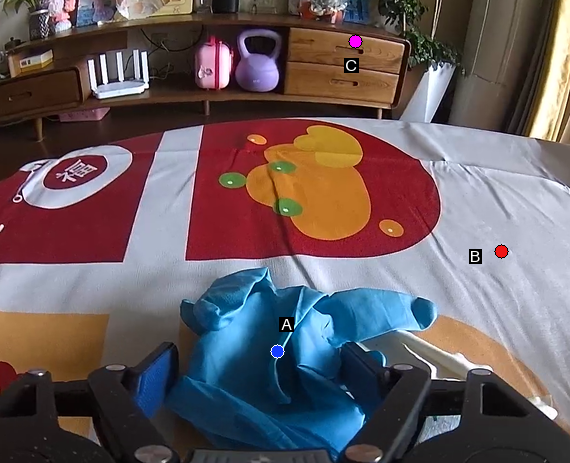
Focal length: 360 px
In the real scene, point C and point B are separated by 4.4 ft, point to point.
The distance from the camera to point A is 0.4 ft.
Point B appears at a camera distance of 0.8 ft.
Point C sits 4.3 ft from the camera.
